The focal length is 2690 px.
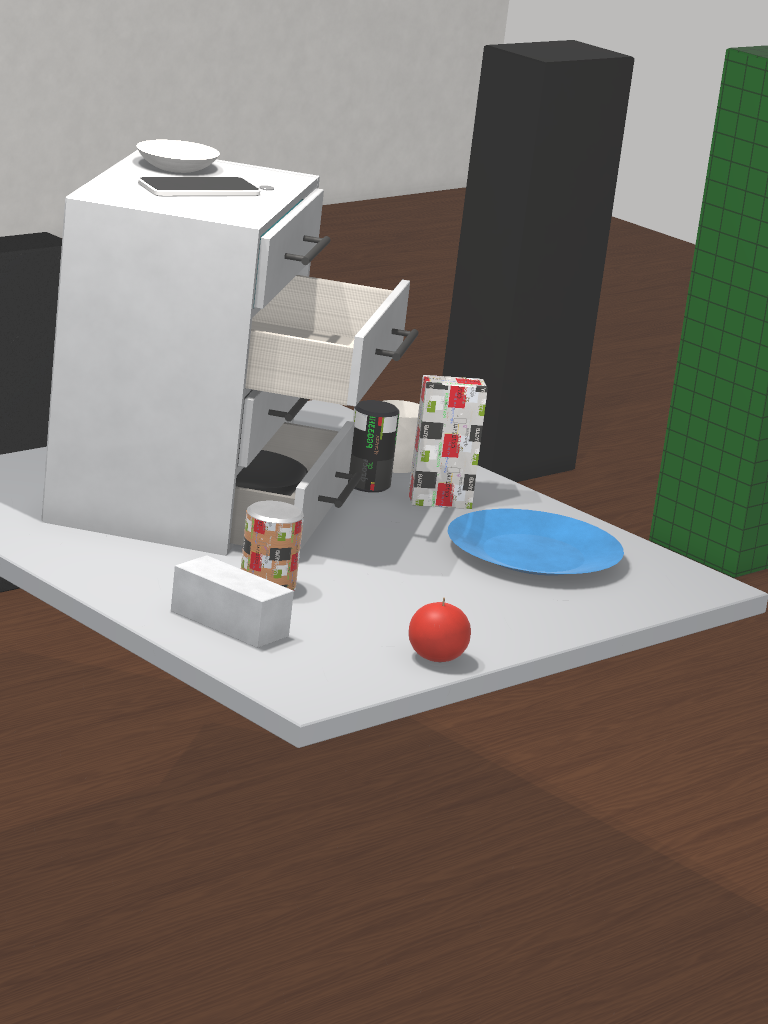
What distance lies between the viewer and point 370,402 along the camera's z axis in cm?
390.1

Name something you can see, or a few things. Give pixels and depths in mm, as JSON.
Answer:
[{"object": "can", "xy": [273, 542], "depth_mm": 3445}, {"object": "box", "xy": [447, 441], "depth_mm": 3841}]

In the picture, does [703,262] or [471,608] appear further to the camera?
[703,262]

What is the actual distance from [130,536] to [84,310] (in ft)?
1.033

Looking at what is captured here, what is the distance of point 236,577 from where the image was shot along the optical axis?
3361mm

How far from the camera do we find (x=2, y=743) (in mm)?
4679

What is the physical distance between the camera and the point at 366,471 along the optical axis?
3886 mm

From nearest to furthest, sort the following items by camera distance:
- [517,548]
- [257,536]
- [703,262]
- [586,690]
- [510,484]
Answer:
[257,536] → [517,548] → [510,484] → [586,690] → [703,262]

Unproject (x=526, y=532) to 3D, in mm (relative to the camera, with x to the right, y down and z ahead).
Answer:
(202, 29, 3802)

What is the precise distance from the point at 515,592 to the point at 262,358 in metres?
0.461

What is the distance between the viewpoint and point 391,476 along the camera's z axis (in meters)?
3.916

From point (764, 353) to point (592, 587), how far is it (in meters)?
2.164

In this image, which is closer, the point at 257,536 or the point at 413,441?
the point at 257,536

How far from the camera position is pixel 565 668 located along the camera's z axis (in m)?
3.434

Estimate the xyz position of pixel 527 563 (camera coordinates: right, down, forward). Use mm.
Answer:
(197, 71, 3690)

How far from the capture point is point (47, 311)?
5159 millimetres

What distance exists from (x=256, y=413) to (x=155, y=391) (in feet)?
0.451

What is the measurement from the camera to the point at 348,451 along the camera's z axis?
384.4 cm
